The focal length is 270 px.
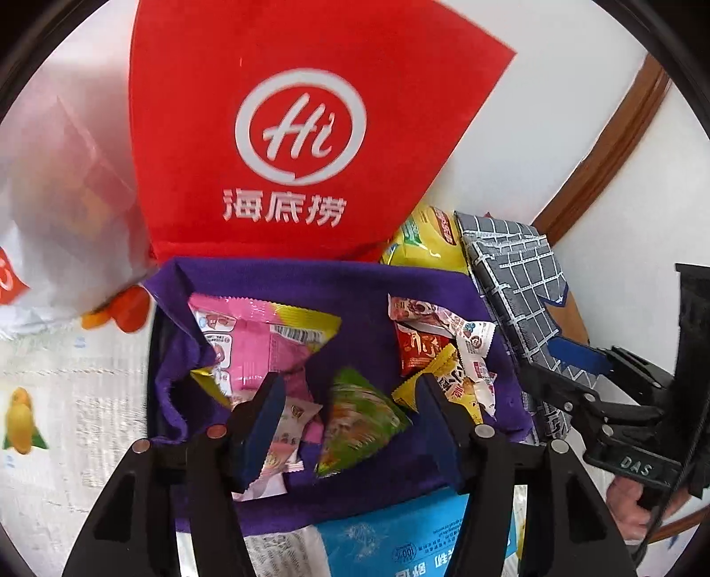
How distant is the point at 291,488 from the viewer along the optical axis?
6.36 inches

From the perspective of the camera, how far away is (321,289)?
0.852 feet

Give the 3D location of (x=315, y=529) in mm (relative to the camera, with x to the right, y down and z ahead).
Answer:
(-20, 128, 119)

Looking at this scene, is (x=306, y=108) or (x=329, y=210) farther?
(x=329, y=210)

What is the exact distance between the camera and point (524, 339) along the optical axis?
264mm

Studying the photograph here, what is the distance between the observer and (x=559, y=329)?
1.167 feet

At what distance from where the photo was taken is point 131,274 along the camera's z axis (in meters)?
0.19

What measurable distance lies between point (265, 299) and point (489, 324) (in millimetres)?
233

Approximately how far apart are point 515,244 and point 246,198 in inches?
15.70

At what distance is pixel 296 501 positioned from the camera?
151 millimetres

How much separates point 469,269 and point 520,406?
0.623 feet

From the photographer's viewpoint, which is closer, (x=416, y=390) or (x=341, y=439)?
(x=416, y=390)

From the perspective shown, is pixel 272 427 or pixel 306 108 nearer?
pixel 272 427

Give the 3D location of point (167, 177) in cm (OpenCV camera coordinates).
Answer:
(-12.3, -8.8, 13.7)

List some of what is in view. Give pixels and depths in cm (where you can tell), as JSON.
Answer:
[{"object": "blue tissue pack", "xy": [413, 537], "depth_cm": 11.7}, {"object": "white plastic bag", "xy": [53, 200]}, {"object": "green packet", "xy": [360, 422], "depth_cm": 16.8}, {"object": "red Hi paper bag", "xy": [288, 133], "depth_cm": 14.2}, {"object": "purple cloth basket", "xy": [319, 285], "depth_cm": 25.7}]

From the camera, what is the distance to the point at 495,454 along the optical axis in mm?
62

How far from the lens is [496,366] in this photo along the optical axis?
258 mm

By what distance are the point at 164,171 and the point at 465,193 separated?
1.333 feet
